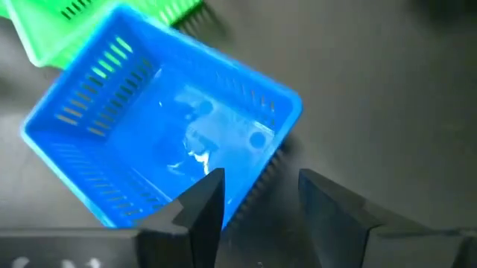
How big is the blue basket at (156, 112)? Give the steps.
True size ≈ 11.4 cm
Edge pixels: (96, 216), (209, 48)
Size in pixels = √((209 − 96)² + (216 − 48)²) = 202 px
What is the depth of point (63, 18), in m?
0.250
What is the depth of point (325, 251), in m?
0.080
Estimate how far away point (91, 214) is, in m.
0.201
